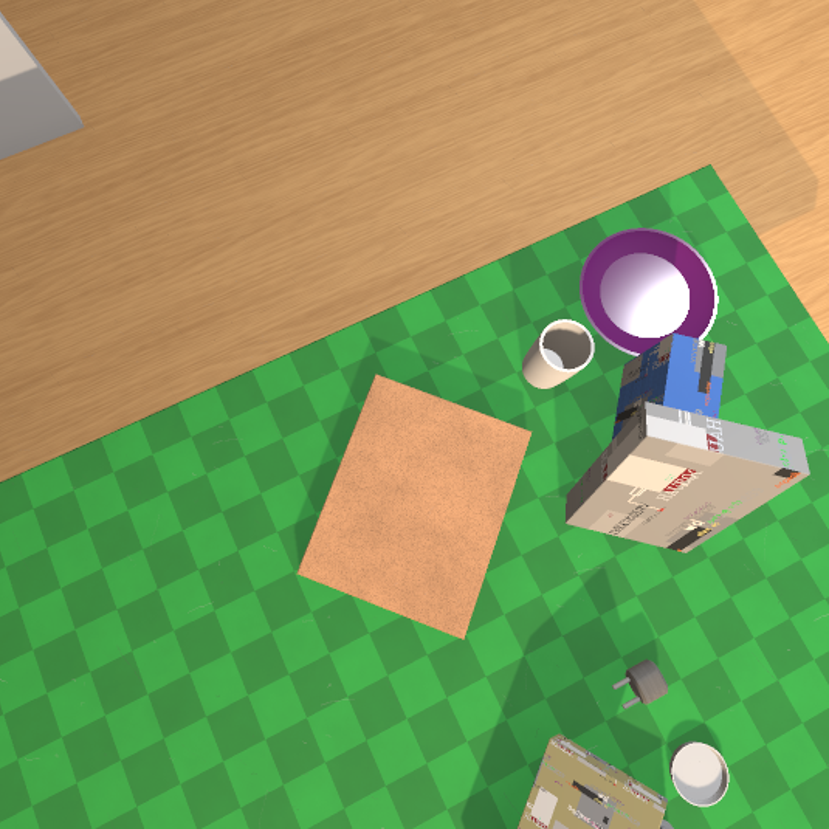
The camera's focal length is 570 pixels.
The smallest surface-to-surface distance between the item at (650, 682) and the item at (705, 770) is 5 cm.
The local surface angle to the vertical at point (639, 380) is 0°.
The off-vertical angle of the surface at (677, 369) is 89°.
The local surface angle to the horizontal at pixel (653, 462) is 67°.
